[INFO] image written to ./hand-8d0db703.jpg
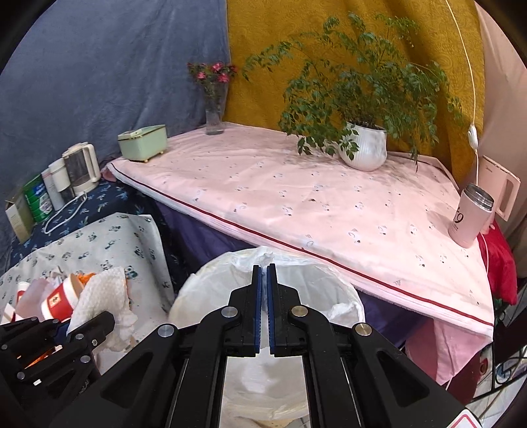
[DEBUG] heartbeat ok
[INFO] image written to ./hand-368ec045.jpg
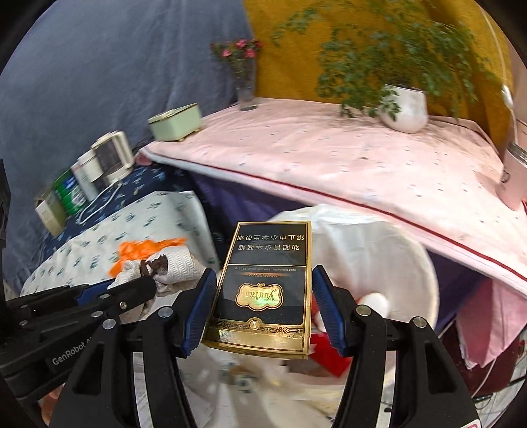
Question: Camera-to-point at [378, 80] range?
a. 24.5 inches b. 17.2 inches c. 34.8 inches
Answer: b

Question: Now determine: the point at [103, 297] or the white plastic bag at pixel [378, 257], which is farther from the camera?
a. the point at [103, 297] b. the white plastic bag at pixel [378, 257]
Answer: b

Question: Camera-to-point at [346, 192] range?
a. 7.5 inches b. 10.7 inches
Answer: b

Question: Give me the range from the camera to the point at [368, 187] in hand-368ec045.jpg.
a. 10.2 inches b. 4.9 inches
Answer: a

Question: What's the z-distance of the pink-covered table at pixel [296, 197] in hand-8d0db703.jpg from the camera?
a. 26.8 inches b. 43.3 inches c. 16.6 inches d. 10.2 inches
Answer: c

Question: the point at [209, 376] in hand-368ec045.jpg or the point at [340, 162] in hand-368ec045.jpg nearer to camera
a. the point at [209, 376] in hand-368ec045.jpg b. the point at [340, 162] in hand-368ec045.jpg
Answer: a

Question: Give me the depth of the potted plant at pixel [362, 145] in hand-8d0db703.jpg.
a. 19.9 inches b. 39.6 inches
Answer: a

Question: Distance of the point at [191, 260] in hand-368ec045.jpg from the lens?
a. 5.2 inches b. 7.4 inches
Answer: a

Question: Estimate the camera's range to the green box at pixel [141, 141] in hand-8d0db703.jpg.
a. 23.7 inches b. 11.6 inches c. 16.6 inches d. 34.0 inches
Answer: a

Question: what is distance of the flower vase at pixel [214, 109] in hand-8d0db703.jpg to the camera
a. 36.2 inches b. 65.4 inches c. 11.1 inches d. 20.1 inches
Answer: a

